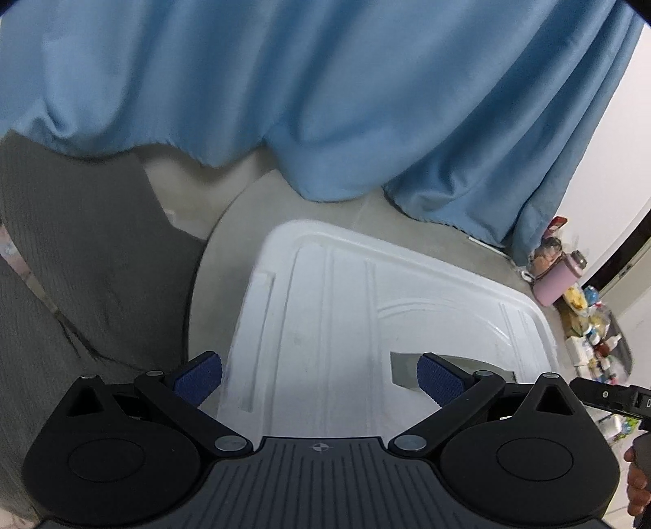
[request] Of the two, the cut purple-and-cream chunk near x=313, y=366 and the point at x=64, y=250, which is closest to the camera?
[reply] No cut purple-and-cream chunk in view, so I can't say.
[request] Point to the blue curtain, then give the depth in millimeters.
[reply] x=326, y=102, 543 mm
